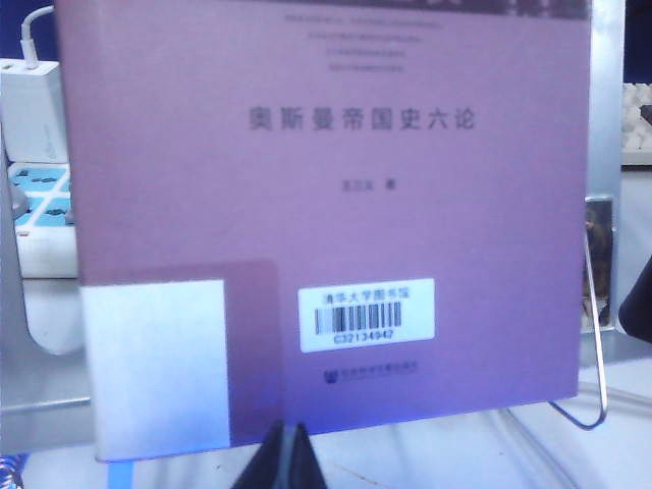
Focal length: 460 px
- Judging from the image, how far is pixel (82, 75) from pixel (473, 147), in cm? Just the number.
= 10
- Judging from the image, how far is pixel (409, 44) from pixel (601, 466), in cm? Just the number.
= 22
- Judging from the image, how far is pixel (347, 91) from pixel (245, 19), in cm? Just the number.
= 3
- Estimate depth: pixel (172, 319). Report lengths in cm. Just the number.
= 12
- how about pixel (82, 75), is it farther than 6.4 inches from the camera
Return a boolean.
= False
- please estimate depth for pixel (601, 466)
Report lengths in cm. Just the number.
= 23
